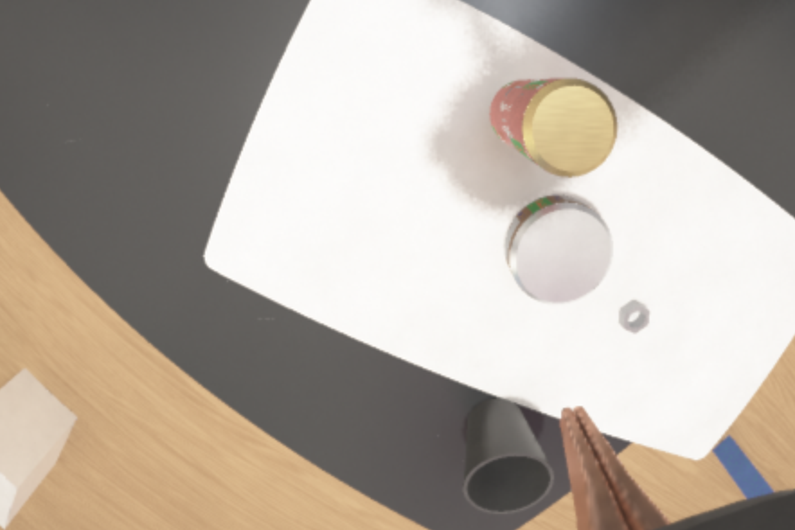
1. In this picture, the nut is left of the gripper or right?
right
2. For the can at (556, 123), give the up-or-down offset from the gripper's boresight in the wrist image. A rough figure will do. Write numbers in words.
two inches up
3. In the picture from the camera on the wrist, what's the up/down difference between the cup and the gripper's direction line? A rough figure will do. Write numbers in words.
ten inches down
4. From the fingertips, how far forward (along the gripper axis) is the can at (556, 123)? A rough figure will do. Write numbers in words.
six inches
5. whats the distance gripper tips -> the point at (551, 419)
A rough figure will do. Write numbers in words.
fifteen inches
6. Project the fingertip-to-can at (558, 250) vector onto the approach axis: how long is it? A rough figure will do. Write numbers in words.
ten inches
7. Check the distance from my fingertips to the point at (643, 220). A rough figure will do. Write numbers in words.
thirteen inches
